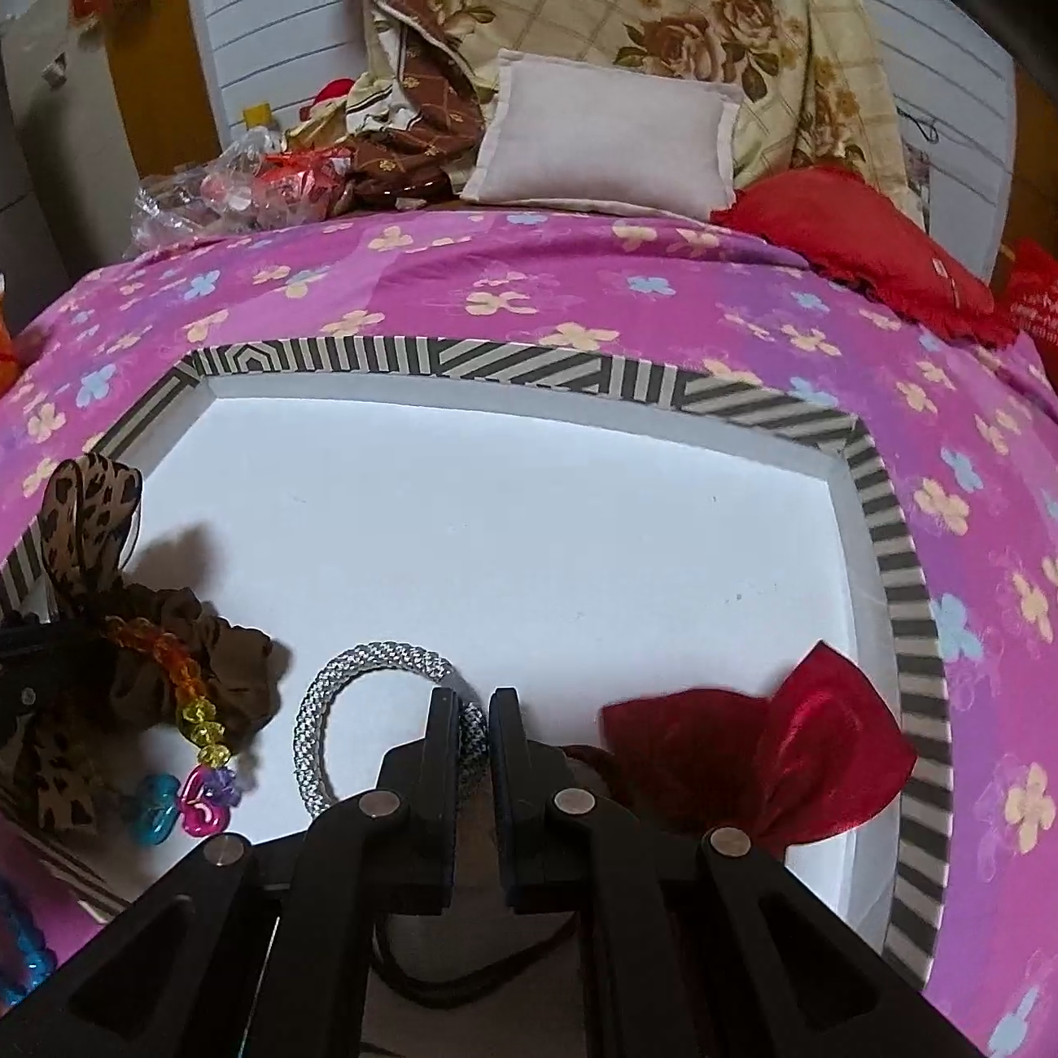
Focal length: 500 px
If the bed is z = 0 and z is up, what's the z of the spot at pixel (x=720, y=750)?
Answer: 1.8 cm
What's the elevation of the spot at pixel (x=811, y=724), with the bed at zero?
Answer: 2.6 cm
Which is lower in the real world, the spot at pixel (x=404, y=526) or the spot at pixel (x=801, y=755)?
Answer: the spot at pixel (x=404, y=526)
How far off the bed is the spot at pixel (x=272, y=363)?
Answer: 2.3 cm
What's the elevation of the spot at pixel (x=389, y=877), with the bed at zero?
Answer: 5.3 cm
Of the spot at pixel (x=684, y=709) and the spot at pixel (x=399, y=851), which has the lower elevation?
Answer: the spot at pixel (x=684, y=709)
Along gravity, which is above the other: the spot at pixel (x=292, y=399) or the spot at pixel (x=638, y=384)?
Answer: the spot at pixel (x=638, y=384)
